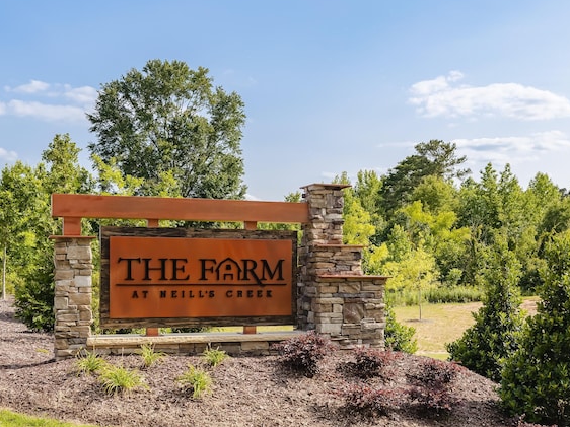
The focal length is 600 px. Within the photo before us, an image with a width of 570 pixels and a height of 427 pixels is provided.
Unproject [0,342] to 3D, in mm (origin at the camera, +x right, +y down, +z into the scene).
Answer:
(-5131, 2323, 10817)

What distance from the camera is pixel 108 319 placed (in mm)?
8726

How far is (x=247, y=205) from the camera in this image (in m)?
9.11

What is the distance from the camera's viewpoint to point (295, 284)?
9.52m

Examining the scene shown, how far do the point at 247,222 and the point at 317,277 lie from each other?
138 cm

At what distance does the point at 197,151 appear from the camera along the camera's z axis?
31541mm

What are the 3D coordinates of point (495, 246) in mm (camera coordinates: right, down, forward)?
(3418, 544, 9654)

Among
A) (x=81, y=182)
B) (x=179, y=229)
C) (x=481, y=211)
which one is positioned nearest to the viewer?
(x=179, y=229)

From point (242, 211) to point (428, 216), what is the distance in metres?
30.6

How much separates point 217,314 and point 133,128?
2437 centimetres

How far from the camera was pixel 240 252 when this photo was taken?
9275 millimetres

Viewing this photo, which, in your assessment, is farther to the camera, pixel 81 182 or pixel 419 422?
pixel 81 182

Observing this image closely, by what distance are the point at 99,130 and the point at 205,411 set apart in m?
28.3

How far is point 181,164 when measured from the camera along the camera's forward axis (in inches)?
1237

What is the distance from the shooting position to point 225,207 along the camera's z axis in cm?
903

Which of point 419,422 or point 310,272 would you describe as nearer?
point 419,422

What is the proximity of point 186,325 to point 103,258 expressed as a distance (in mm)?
1572

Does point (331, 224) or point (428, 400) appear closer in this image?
point (428, 400)

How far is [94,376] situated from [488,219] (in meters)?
34.8

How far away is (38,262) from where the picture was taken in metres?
12.9

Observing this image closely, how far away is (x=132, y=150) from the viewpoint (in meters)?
30.7

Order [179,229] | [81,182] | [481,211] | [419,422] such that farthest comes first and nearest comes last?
[481,211] > [81,182] > [179,229] > [419,422]

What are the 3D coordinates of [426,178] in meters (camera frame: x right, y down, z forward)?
(10.48, -2.63, 44.04)
